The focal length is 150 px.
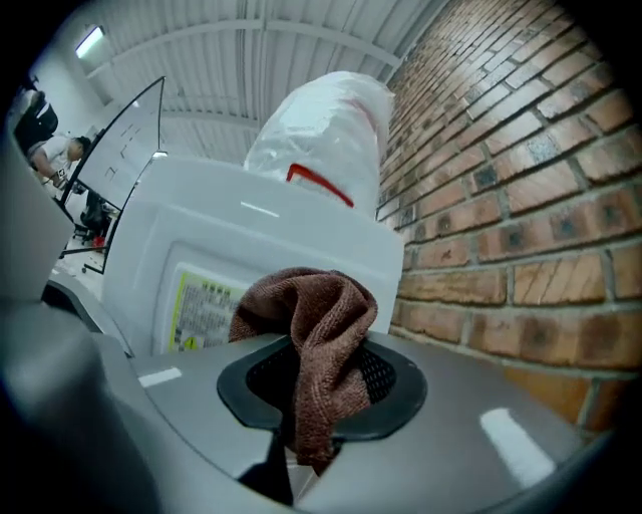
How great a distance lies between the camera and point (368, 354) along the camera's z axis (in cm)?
6.9

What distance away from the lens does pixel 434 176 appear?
0.921 ft

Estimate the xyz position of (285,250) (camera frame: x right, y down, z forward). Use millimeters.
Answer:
(-29, -2, 112)

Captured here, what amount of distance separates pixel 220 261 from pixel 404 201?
0.431m

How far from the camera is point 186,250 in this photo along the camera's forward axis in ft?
0.293

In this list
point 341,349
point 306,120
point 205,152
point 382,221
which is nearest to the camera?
point 341,349

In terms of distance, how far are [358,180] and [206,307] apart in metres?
0.210

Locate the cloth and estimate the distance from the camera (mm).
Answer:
[319,332], 73 mm

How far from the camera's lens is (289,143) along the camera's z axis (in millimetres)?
167

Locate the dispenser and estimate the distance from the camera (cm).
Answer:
(252, 236), 10.6 cm

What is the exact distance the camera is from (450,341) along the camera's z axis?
162 mm

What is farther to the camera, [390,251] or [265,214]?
[390,251]

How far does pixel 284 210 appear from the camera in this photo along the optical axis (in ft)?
0.379

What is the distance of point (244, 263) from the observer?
0.334ft

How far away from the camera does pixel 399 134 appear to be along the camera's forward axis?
0.482 meters

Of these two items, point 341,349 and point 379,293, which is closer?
point 341,349

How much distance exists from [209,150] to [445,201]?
14.003ft

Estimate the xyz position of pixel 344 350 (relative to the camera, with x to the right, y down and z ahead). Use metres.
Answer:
(0.011, 0.050, 0.070)

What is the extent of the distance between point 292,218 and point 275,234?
0.019m
